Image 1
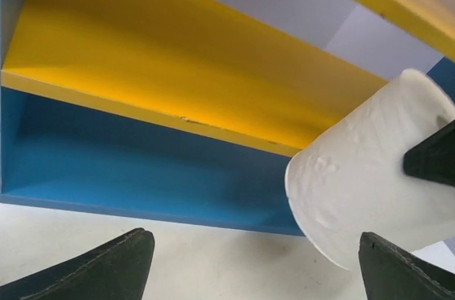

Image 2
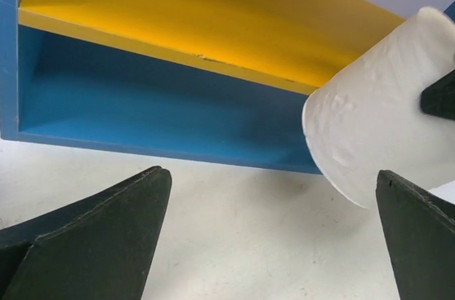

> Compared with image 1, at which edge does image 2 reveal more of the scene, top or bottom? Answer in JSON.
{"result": "bottom"}
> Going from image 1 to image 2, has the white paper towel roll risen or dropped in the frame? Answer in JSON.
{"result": "risen"}
